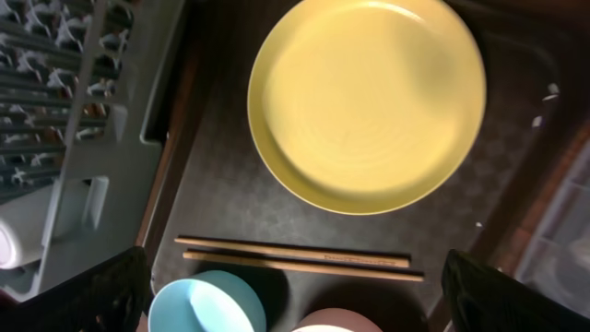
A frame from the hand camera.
please estimate depth for the spot at <538, 18>
A rough figure will do.
Answer:
approx. 21 centimetres
Need to know if the spot at <179, 111> is further from the camera than the spot at <313, 196>.
Answer:
yes
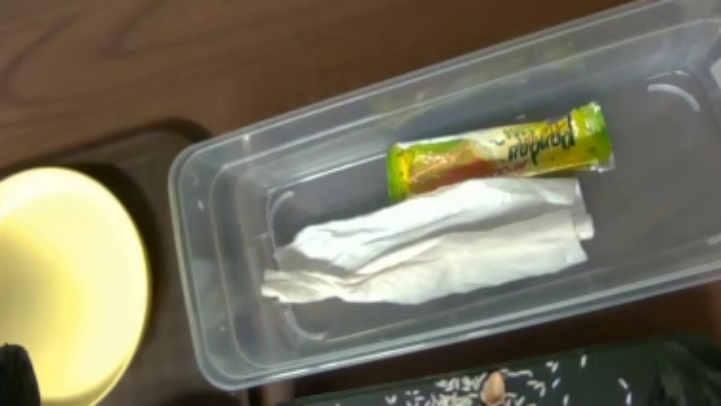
please estimate depth for the spot at <287, 75>
A rough figure will do.
Answer:
approx. 44 centimetres
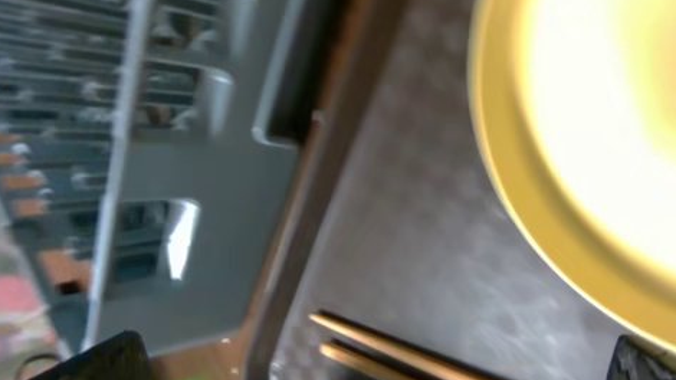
please estimate depth for the spot at <665, 130>
A rough figure will do.
Answer:
approx. 14 centimetres
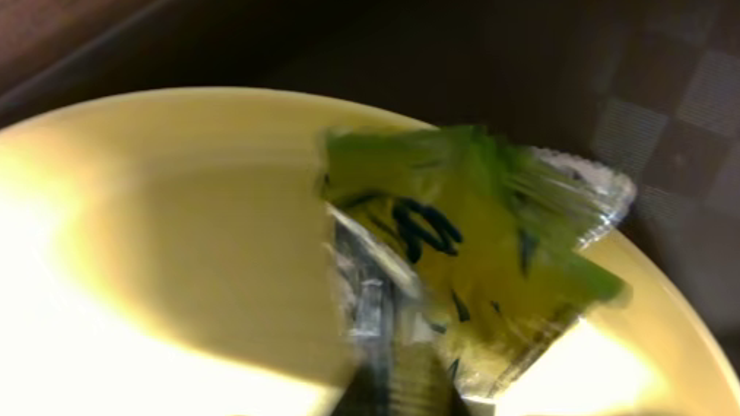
please estimate depth for the spot at <212, 3>
A rough figure will do.
Answer:
approx. 9 centimetres
